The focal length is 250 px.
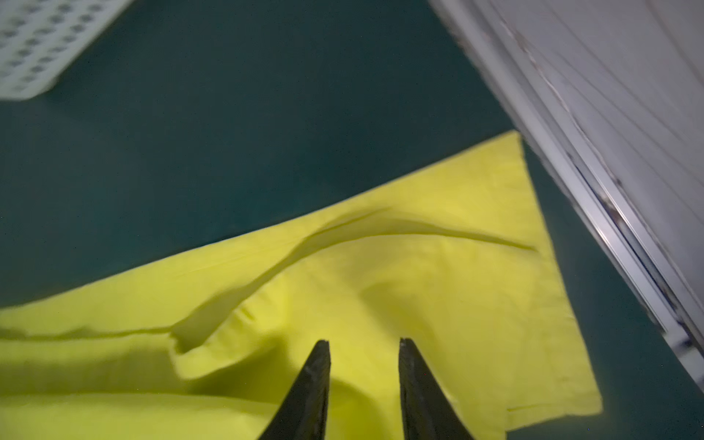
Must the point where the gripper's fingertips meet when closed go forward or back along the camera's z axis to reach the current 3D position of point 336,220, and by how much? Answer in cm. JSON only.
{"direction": "forward", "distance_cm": 9.3}

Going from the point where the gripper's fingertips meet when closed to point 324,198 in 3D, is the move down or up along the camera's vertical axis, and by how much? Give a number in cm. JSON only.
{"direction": "up", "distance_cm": 6.5}

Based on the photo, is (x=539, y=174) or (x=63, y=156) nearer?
(x=539, y=174)

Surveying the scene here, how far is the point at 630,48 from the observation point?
16.3cm

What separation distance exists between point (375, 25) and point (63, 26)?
8.73 inches

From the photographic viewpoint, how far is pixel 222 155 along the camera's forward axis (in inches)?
7.72

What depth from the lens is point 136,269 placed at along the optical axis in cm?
20.6

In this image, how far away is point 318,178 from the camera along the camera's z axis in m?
0.190

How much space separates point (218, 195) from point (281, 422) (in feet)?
0.580

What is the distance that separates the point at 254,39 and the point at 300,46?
0.122 ft

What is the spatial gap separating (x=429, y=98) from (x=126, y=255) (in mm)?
272

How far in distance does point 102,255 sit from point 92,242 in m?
0.014

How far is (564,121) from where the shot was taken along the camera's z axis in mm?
183

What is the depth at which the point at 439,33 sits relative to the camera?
0.180 meters

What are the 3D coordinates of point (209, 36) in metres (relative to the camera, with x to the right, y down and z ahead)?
(-0.115, -0.133, 0.194)

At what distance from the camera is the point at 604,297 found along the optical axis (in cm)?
17.6

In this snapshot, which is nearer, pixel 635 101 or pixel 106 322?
pixel 635 101

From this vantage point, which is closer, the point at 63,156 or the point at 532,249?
the point at 532,249

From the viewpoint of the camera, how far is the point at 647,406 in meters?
0.175

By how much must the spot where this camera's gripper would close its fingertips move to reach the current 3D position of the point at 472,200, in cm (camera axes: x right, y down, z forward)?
(7.7, -6.2, 7.9)

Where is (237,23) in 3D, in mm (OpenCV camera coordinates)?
(-91, -141, 191)

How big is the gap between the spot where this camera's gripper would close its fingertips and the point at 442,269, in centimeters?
9.8

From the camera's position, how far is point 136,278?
0.675 feet

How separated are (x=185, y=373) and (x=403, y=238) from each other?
0.609ft

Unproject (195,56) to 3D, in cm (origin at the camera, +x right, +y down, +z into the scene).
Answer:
(-12.7, -12.0, 19.5)
